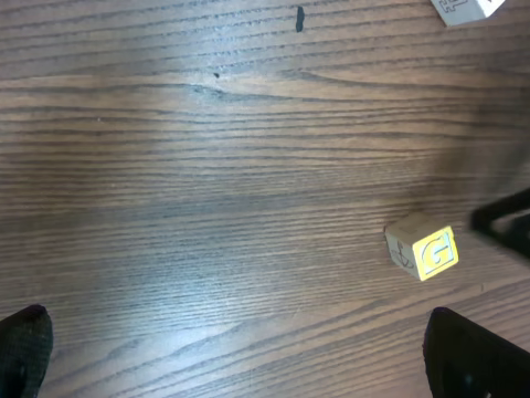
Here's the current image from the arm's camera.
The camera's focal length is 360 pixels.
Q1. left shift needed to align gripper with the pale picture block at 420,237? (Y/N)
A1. N.

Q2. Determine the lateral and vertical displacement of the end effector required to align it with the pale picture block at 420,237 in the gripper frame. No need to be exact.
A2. It's 0.12 meters to the right and 0.05 meters down in the gripper's frame.

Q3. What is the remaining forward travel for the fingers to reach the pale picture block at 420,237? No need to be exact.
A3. Still 0.12 meters.

